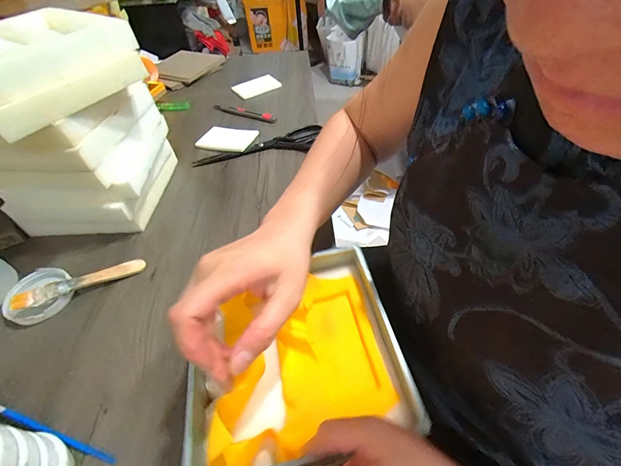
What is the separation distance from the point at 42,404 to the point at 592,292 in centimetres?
46.2

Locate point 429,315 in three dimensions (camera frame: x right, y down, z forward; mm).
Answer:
(98, 68, 259)

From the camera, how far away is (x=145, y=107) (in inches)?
18.37

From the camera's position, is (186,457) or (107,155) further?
(107,155)

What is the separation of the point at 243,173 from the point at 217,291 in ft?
1.216

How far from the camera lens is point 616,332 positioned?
0.148 metres

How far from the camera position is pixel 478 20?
20.7 cm

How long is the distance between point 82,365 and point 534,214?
0.434m

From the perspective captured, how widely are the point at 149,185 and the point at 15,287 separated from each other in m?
0.204

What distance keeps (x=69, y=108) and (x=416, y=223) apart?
0.382 meters

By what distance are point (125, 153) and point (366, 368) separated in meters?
0.396

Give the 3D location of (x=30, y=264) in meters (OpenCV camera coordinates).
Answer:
(-0.381, 0.043, 0.441)

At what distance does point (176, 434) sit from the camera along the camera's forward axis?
0.291 metres

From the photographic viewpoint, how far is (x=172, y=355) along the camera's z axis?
0.347 metres

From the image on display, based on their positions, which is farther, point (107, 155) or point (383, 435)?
point (107, 155)

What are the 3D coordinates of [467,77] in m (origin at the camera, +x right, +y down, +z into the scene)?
(0.108, -0.107, 0.214)

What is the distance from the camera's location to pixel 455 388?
0.817 ft

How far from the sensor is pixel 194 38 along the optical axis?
1375mm

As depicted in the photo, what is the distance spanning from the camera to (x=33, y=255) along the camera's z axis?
451mm

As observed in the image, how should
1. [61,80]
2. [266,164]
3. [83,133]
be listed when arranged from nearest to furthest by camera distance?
1. [61,80]
2. [83,133]
3. [266,164]

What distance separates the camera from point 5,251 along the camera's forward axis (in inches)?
17.89

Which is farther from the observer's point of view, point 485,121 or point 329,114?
point 329,114

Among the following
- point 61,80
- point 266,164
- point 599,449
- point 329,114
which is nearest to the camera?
point 599,449
